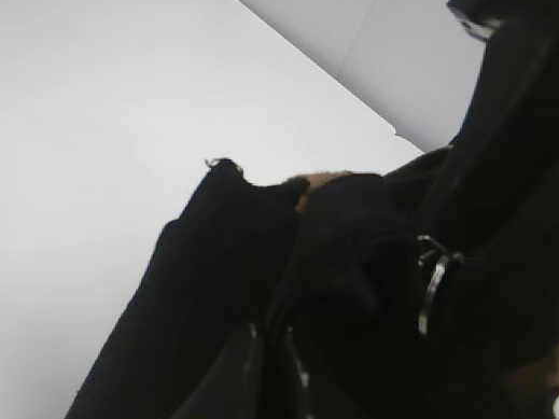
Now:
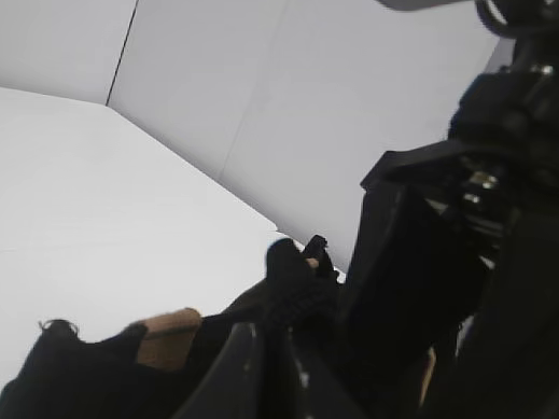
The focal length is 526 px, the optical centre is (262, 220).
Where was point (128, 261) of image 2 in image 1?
[247, 149]
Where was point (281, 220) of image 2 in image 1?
[400, 124]
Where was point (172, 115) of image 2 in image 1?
[295, 4]
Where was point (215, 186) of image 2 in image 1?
[334, 84]
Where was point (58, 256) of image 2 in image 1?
[182, 138]
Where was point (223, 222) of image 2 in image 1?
[341, 121]
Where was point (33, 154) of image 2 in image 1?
[158, 36]
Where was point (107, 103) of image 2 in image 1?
out of view
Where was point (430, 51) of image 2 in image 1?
out of view
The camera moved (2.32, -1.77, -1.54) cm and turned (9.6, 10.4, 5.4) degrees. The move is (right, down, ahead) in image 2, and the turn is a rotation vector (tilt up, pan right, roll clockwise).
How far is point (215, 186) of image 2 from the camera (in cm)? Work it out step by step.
Match in image 1: (334, 84)
Lens distortion: small
With the camera's turn undone = (334, 84) rotated by (-9.6, -10.4, -5.4) degrees = (229, 174)
Parallax in x = 229 - 215 = 14 px
Pixels from centre = 229 - 262 = -33 px
Depth = (focal length * move right - pixels from centre * move ahead) / parallax = (526 * 2.32 - (-33) * (-1.54)) / 14 = (1220.32 - 50.82) / 14 = 1169.5 / 14 = 83.5 cm
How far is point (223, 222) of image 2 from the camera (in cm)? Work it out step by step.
Match in image 1: (341, 121)
Lens distortion: small
With the camera's turn undone = (341, 121) rotated by (-9.6, -10.4, -5.4) degrees = (239, 209)
Parallax in x = 239 - 223 = 16 px
Pixels from centre = 239 - 262 = -23 px
Depth = (focal length * move right - pixels from centre * move ahead) / parallax = (526 * 2.32 - (-23) * (-1.54)) / 16 = (1220.32 - 35.42) / 16 = 1184.9 / 16 = 74.1 cm
